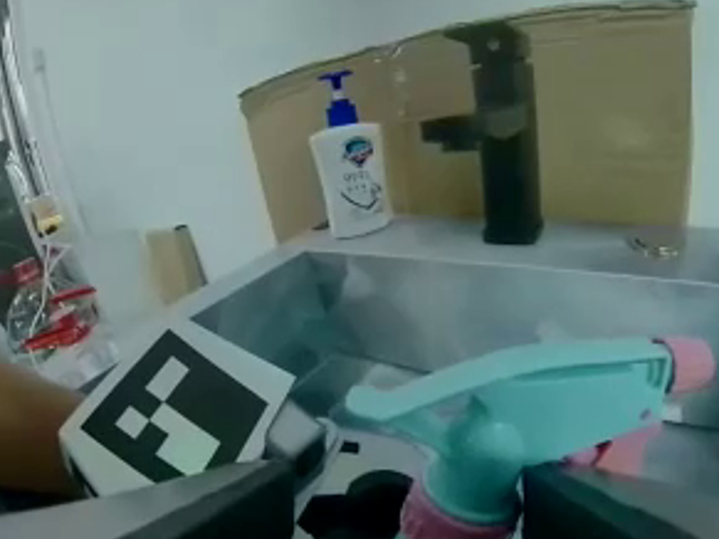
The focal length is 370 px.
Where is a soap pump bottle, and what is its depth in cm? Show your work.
Position in the image: (344, 176)
Endpoints: (311, 159), (382, 150)
Span in pixels = sqrt((382 - 311)^2 + (159 - 150)^2) = 72 px
True span ≈ 7.6 cm
Distance from the camera = focal length * true span / span in pixels = 370 * 7.6 / 72 = 39.1 cm
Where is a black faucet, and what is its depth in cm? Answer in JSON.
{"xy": [502, 159], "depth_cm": 28.8}
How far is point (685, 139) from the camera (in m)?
0.285
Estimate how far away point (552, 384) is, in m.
0.078
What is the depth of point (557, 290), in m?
0.272
